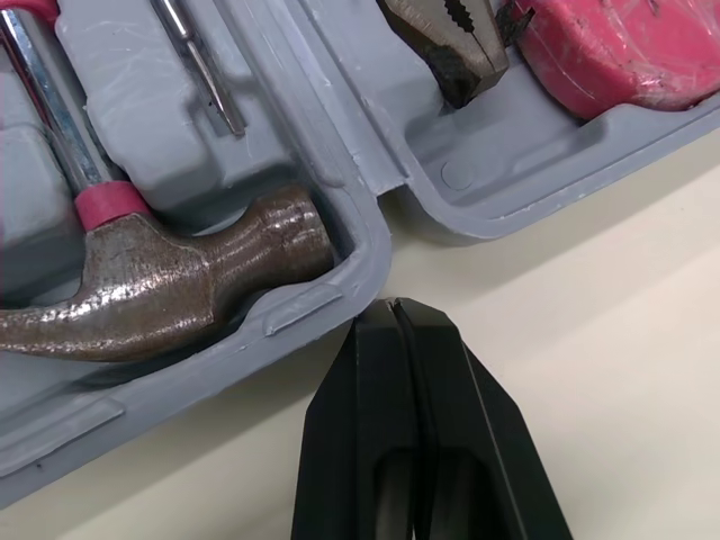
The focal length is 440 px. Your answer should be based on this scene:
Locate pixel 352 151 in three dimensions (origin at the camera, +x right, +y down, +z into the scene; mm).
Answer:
(-2, -25, 91)

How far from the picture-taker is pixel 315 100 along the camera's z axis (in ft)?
0.301

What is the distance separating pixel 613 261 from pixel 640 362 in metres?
0.027

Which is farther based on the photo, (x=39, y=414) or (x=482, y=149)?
(x=482, y=149)

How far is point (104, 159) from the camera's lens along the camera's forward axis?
8.9cm

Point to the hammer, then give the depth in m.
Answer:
(159,287), 0.081 m

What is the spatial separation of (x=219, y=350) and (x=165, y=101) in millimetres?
53

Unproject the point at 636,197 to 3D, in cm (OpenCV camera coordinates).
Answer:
(7.6, -2.0, 12.0)

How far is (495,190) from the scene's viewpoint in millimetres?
102

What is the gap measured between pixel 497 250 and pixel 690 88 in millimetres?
60

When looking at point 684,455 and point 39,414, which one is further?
point 684,455

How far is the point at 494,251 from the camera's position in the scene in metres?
0.111

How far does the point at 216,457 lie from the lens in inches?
3.67

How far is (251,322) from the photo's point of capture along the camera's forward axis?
0.267 feet

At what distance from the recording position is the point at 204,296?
82 mm

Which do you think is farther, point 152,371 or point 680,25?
point 680,25

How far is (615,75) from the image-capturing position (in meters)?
0.103

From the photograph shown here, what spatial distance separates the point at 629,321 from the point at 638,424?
26 millimetres
